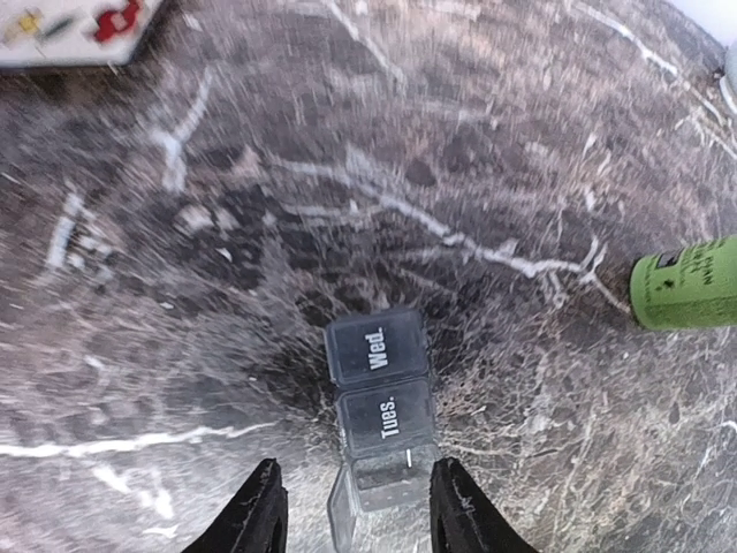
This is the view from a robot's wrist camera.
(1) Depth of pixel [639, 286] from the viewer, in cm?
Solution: 20.1 centimeters
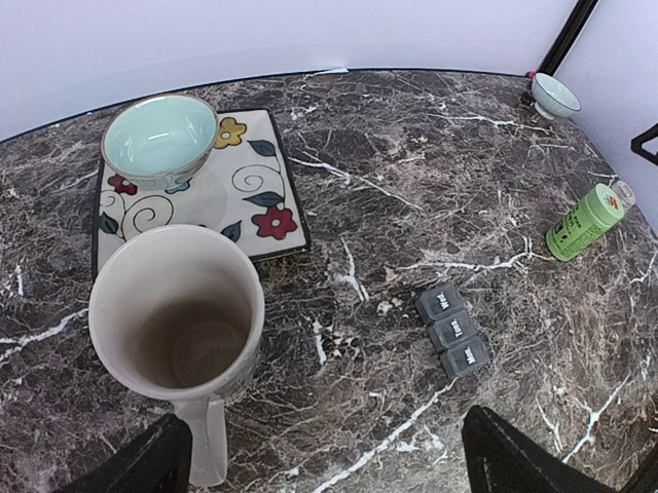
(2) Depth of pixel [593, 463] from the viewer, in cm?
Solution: 25.6 centimeters
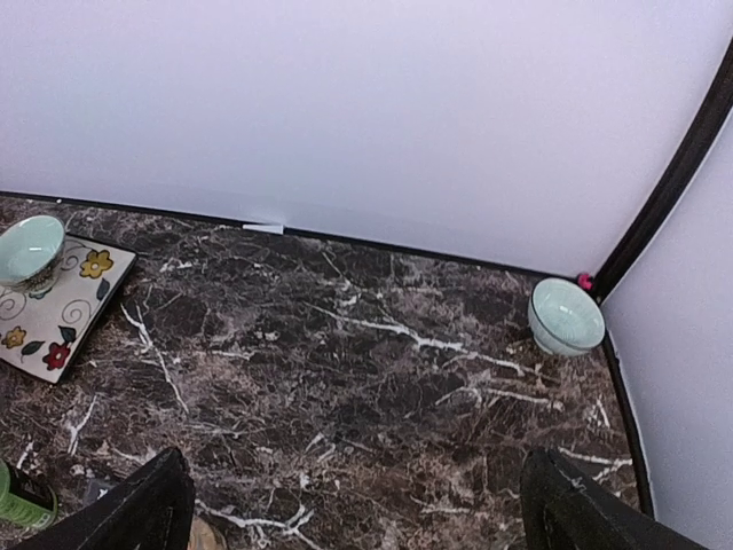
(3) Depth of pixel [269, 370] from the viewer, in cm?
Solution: 39.8 centimeters
